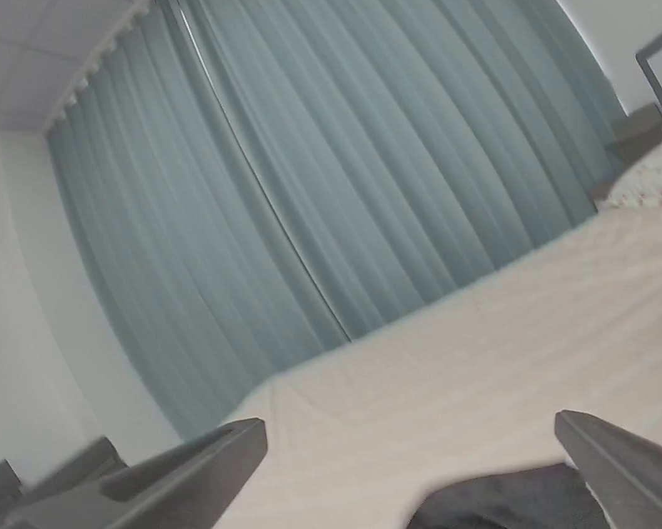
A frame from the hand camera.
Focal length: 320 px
From where this photo was taken, how far away is the surface at x=122, y=392, in metres? Reply in plain English.
The z-distance from the camera to the surface at x=122, y=392 is 2.07 metres.
the depth at the surface at x=412, y=94, in metres? Reply in plain English.
By my estimate, the surface at x=412, y=94 is 1.32 metres from the camera.
The surface at x=122, y=392 to the surface at x=136, y=201, how far, in metres? Reply in plain English.
The distance from the surface at x=122, y=392 to the surface at x=136, y=201 is 1.29 metres.
What is the range offset of the surface at x=294, y=304 behind the surface at x=436, y=384, in metres? Reply in plain English.
The additional distance from the camera to the surface at x=294, y=304, beyond the surface at x=436, y=384, is 1.11 metres.
camera to the surface at x=136, y=201 distance pls
Answer in metres. Reply in plain English.
The camera sees the surface at x=136, y=201 at a depth of 1.96 metres.
